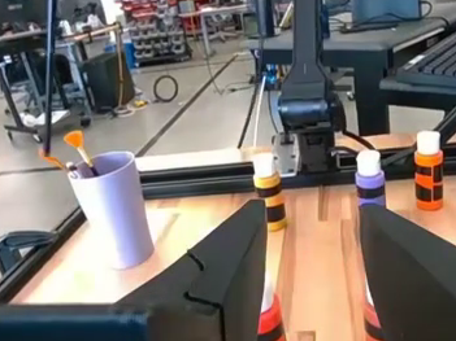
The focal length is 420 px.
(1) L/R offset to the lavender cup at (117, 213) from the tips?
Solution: 19.4 centimeters left
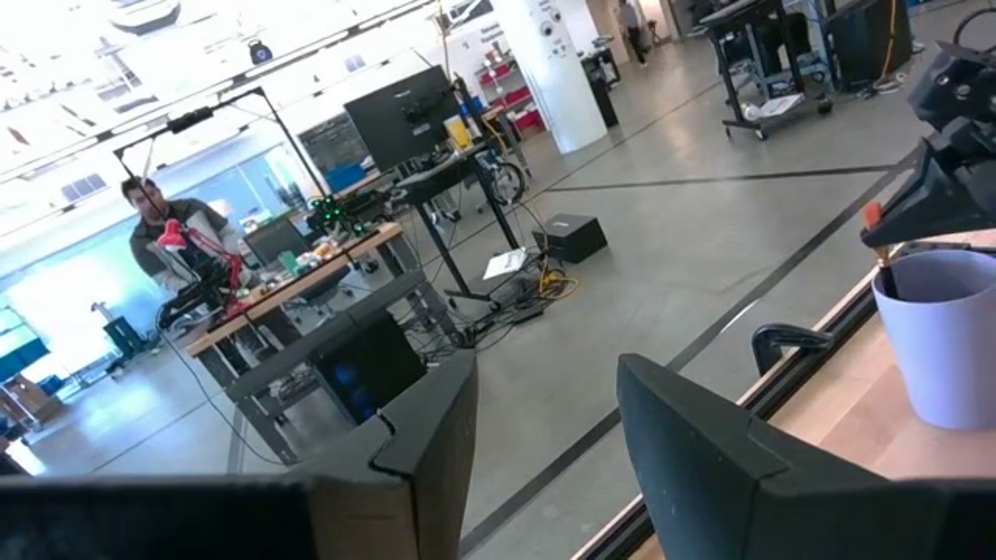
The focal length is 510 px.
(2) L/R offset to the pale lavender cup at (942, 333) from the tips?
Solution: 30.9 centimeters right
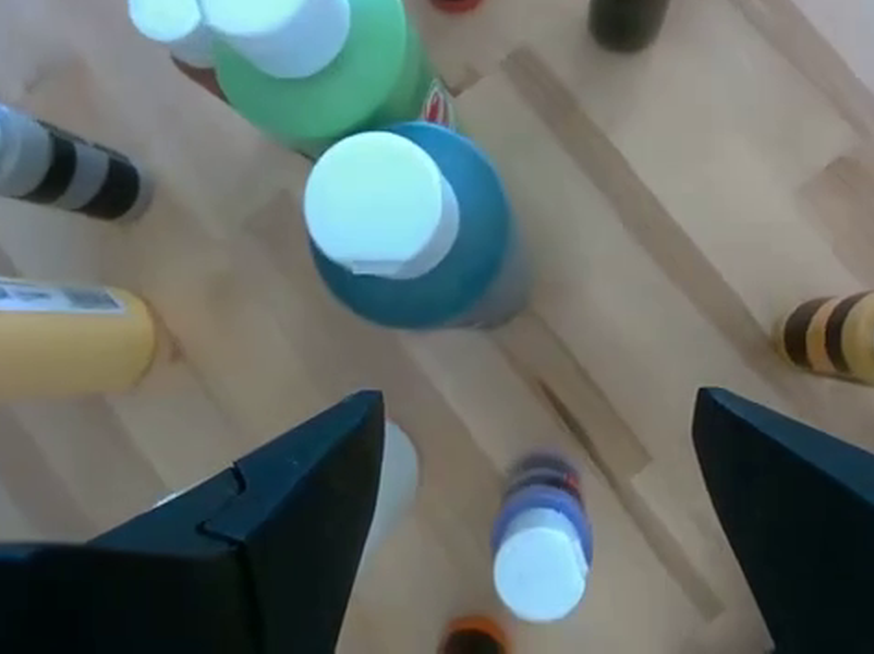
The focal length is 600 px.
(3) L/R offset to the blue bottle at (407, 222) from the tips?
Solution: 2.7 centimeters left
